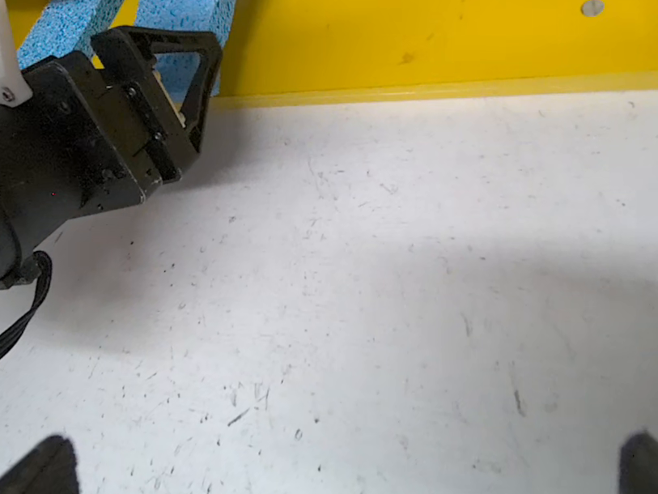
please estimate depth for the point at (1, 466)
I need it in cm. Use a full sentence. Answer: The distance between the lens and the point at (1, 466) is 31.4 cm.
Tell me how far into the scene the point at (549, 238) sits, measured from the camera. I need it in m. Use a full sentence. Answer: From the lens, the point at (549, 238) is about 0.222 m away.
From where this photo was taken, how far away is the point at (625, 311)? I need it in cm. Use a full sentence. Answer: Along the camera's viewing axis, the point at (625, 311) is 20.1 cm out.
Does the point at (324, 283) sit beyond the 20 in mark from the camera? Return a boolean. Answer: false
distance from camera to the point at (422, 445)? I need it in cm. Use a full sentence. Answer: Along the camera's viewing axis, the point at (422, 445) is 21.9 cm out.
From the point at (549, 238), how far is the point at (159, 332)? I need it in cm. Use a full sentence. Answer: The point at (549, 238) and the point at (159, 332) are 19.7 cm apart.
